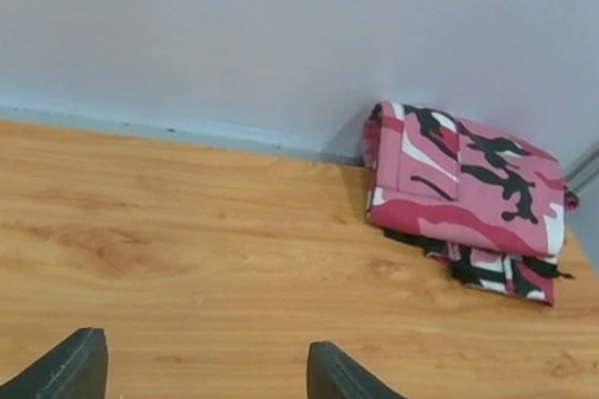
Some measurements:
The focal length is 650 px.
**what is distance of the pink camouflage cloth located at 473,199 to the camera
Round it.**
74 cm

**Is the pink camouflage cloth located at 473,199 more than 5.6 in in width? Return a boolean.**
True

